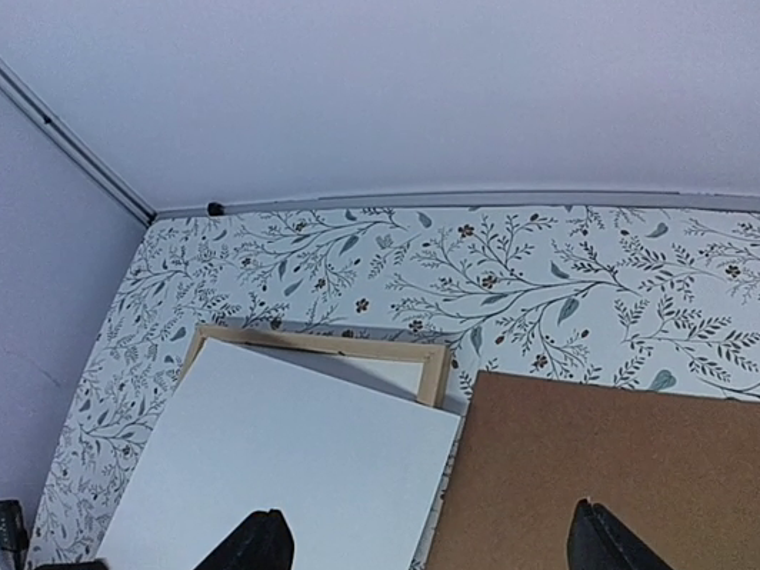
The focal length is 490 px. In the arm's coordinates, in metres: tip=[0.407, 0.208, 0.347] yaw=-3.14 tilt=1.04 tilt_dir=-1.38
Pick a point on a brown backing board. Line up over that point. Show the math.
Brown backing board: pixel (689, 467)
Going straight down, the gripper lands at: (549, 550)
Error right in the picture ≈ 0.129 m
Error up in the picture ≈ 0.051 m
Picture right, in the arm's axes = (cos(yaw), sin(yaw)) = (cos(-3.14), sin(-3.14)) = (-1.000, -0.002)
Picture up, in the arm's axes = (-sin(yaw), cos(yaw)) = (0.002, -1.000)
Move = error right × picture right + error up × picture up = 0.129 × (-1.000, -0.002) + 0.051 × (0.002, -1.000) = (-0.129, -0.051) m
New position = tip + move = (0.407, 0.208) + (-0.129, -0.051) = (0.278, 0.157) m
Length of the move = √((-0.129)² + (-0.051)²) = 0.139 m
Already lined up (within 0.02 m)? 0.139 ≥ 0.02, so no
